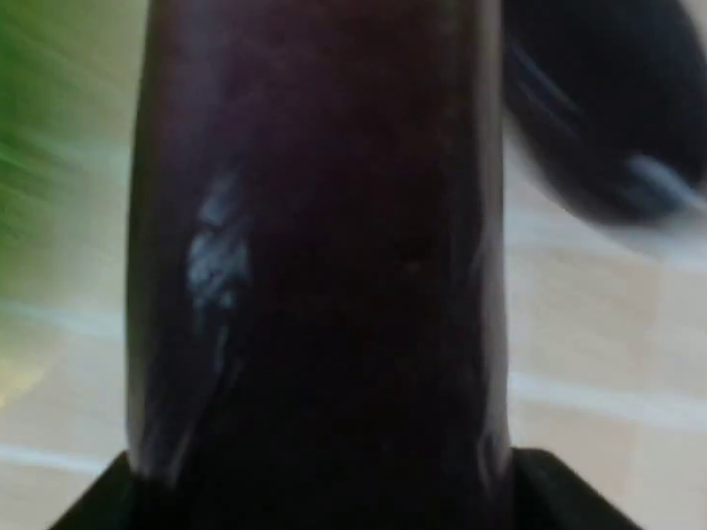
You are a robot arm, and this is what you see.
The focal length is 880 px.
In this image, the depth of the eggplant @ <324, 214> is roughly 87 millimeters.
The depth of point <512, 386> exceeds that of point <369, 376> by 132 millimeters.
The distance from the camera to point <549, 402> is 222 millimeters.
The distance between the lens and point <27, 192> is 183 millimeters.
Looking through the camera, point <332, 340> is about 86 millimeters away.
